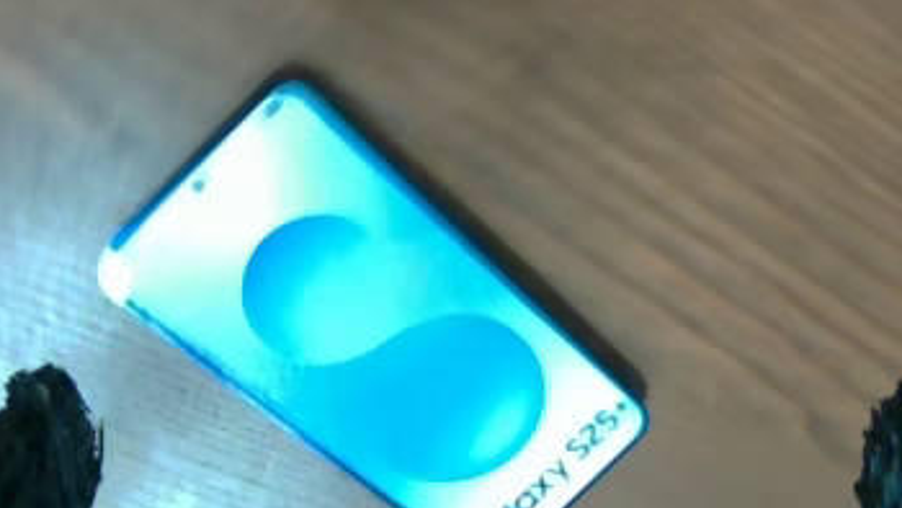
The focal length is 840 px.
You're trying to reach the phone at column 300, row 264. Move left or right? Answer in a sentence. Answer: Relative to the end effector, the phone at column 300, row 264 falls on the left.
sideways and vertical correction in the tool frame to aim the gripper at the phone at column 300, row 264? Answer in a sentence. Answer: In the gripper's frame, pointing the fingers straight at the phone at column 300, row 264 calls for a shift of 4.9 centimeters left and 5.9 centimeters down.
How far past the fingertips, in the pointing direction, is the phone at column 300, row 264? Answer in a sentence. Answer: The along-axis distance from the fingertips to the phone at column 300, row 264 works out to 12.6 centimeters.
